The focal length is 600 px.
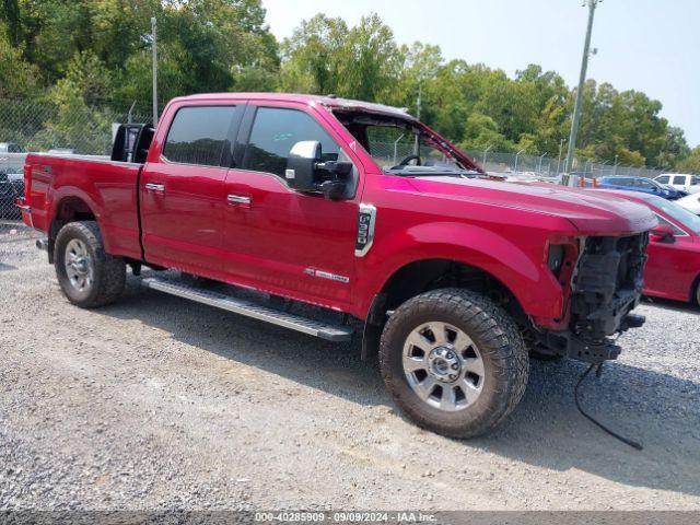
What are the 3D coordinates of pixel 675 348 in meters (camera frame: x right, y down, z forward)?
(3.14, 0.83, 5.80)

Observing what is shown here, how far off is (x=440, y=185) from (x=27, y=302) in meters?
4.64

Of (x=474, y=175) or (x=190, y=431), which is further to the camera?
(x=474, y=175)

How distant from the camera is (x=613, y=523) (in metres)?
2.98

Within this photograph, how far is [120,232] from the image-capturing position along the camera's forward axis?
18.4ft

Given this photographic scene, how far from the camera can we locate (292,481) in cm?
319

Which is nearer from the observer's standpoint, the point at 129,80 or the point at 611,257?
the point at 611,257

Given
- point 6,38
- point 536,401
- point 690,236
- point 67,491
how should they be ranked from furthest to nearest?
point 6,38
point 690,236
point 536,401
point 67,491

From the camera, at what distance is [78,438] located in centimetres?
353

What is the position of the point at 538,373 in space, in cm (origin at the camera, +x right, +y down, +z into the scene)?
(157, 92, 500)

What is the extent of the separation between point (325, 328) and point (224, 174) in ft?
5.03

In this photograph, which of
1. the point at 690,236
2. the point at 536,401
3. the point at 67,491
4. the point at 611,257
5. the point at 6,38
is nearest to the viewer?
the point at 67,491

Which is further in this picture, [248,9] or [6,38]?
[248,9]

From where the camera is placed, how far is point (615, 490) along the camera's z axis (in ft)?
10.8

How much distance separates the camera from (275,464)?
3.36m

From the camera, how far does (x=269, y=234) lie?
14.8 feet

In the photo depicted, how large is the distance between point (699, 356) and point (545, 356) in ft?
6.09

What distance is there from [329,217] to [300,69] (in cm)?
5657

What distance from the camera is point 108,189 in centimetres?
561

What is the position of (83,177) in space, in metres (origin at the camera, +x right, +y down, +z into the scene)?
(-2.57, -0.82, 5.80)

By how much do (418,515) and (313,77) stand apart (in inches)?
2257

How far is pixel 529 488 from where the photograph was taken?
3258 mm

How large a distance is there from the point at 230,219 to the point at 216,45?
4190 cm
